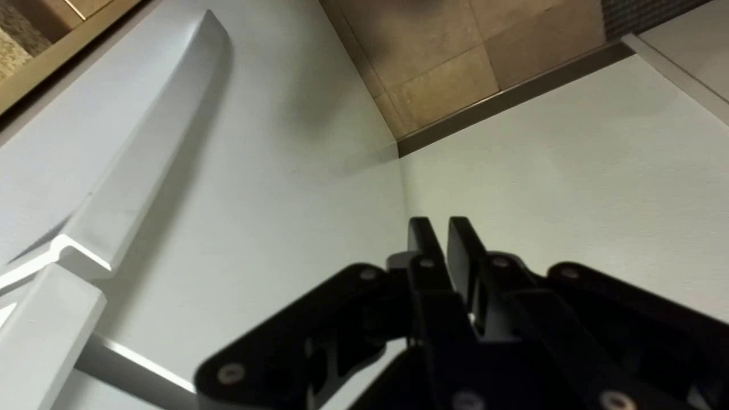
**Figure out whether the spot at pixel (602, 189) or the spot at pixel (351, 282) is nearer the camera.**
the spot at pixel (351, 282)

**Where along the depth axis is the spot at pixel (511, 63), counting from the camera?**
1.329m

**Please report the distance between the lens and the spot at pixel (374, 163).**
1.039m

